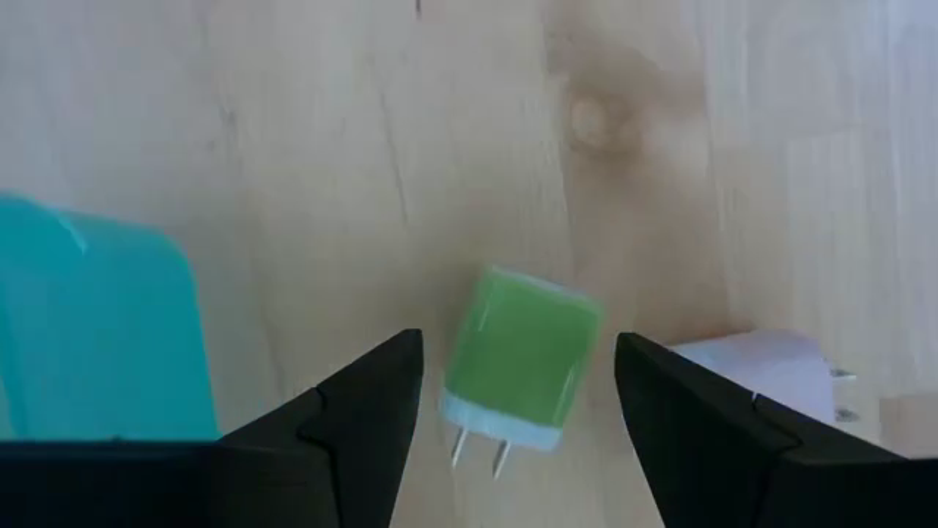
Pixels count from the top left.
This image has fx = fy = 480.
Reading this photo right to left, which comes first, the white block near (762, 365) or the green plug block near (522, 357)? the white block
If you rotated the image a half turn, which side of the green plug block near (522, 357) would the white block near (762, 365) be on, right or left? left
